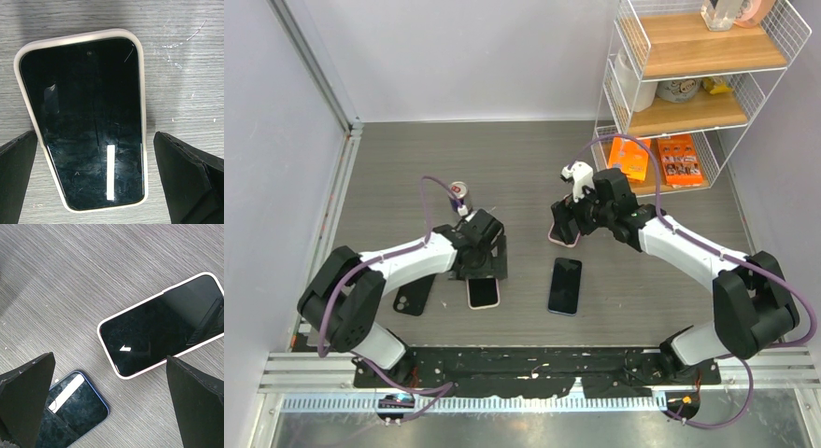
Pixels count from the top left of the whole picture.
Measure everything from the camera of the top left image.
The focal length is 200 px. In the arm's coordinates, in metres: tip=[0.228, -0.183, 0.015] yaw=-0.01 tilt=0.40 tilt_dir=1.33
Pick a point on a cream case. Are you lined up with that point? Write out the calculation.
Cream case: pixel (84, 116)
Spot straight below the gripper: (98, 137)
Error right in the picture ≈ -0.009 m
Error up in the picture ≈ 0.020 m
Picture right, in the arm's axes = (cos(yaw), sin(yaw)) = (cos(-0.01), sin(-0.01)) = (1.000, -0.010)
Picture up, in the arm's axes = (-sin(yaw), cos(yaw)) = (0.010, 1.000)
Move = error right * picture right + error up * picture up = -0.009 * (1.000, -0.010) + 0.020 * (0.010, 1.000) = (-0.009, 0.020) m
Goal = tip + move = (0.228, -0.183) + (-0.009, 0.020) = (0.219, -0.163) m
Distance to move = sqrt((-0.009)^2 + 0.020^2) = 0.022 m
Lined up (within 0.02 m)? 0.022 >= 0.02, so no
